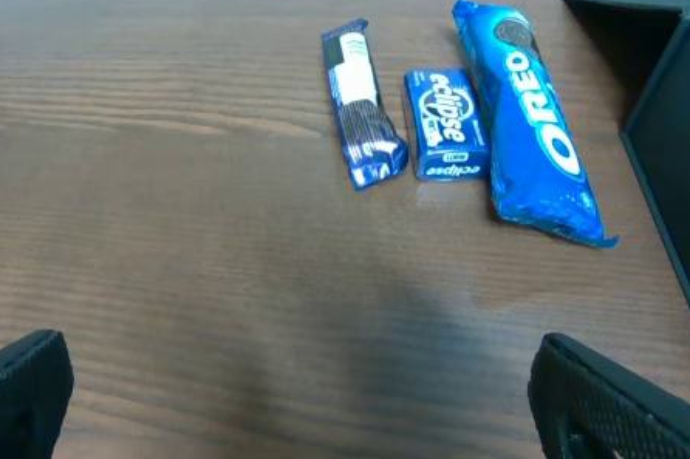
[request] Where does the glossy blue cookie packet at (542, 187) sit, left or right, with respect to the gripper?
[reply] Right
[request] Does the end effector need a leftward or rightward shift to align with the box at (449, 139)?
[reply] Right
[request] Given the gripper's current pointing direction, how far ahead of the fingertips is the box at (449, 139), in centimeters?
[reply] About 18.6 centimeters
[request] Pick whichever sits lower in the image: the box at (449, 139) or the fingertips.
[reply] The fingertips
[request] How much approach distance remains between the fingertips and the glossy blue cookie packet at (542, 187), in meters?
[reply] About 0.138 meters
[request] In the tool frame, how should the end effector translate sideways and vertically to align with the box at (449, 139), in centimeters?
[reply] 8.4 centimeters right, 2.8 centimeters down
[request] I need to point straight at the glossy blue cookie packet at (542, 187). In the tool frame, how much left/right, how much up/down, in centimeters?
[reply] 11.5 centimeters right, 3.3 centimeters down
